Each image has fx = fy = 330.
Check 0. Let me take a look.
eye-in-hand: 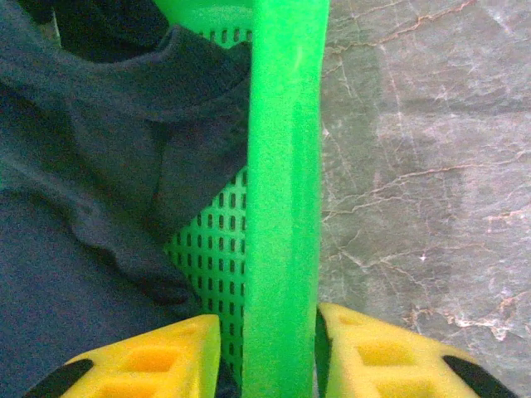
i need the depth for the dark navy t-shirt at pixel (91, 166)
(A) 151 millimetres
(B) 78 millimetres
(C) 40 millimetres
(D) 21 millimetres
(A) 151 millimetres
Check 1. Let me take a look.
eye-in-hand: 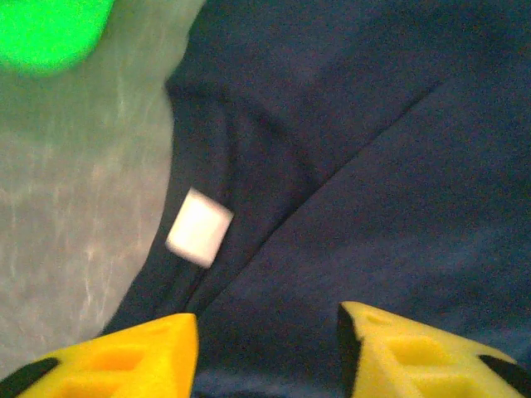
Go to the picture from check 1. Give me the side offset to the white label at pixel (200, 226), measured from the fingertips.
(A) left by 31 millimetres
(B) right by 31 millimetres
(A) left by 31 millimetres
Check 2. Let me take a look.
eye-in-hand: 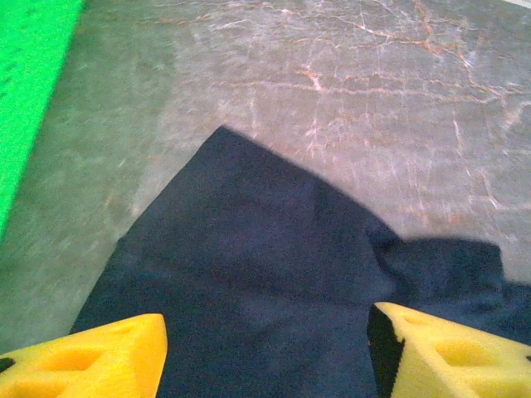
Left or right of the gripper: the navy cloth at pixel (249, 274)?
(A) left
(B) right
(A) left
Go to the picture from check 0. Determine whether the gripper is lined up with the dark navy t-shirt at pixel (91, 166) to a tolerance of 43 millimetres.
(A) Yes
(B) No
(B) No
